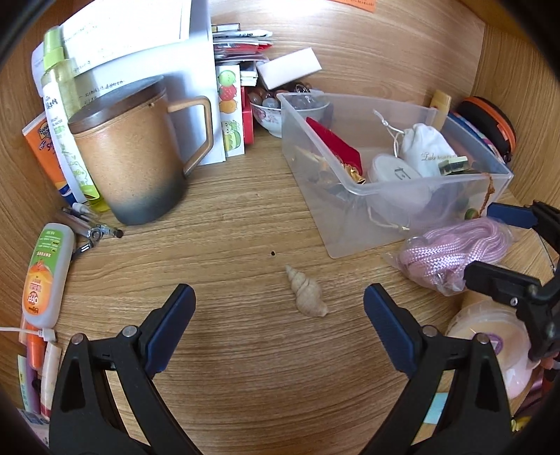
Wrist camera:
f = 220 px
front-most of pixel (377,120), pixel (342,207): pixel (342,207)
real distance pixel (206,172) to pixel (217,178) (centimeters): 2
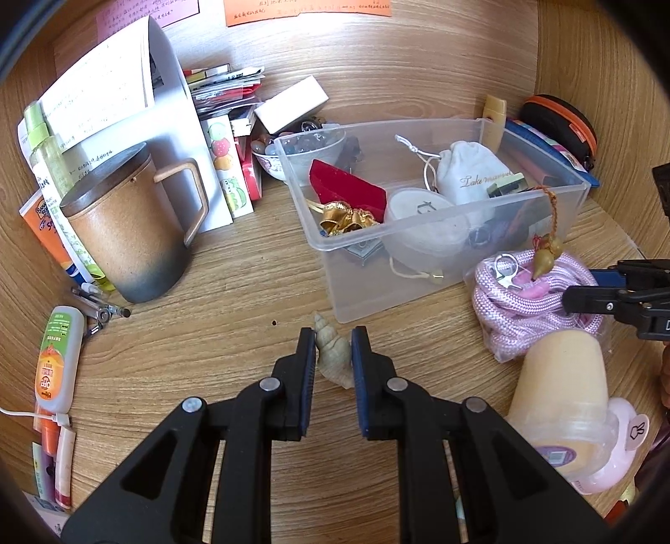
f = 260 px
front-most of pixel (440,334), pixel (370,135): pixel (440,334)
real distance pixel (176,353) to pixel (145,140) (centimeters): 18
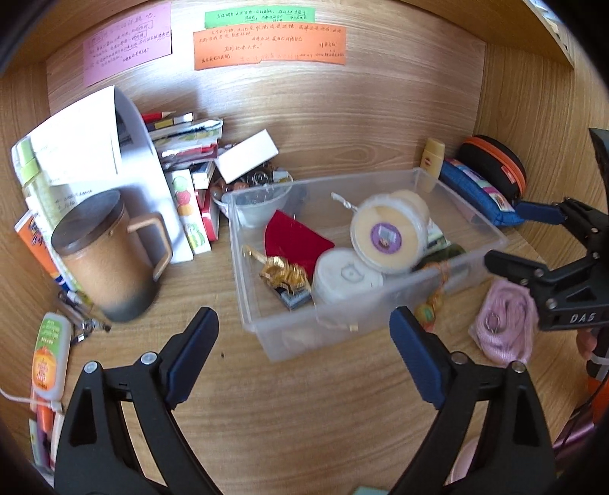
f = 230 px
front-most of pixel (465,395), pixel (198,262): pixel (465,395)
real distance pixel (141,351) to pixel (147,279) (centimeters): 7
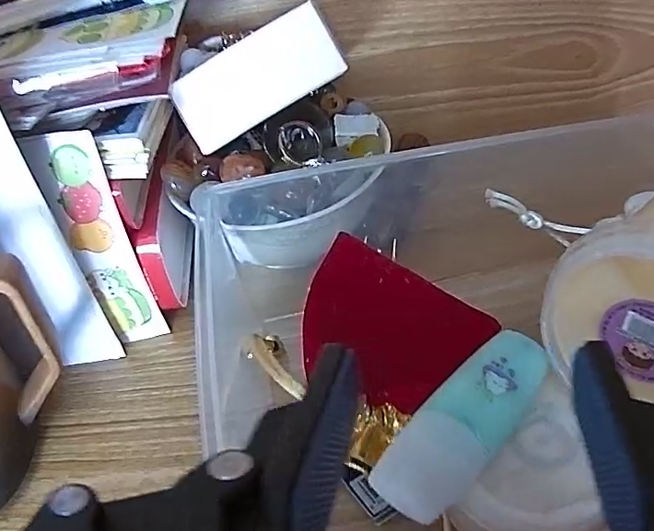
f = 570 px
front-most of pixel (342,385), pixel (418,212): pixel (342,385)
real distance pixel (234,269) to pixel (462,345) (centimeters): 10
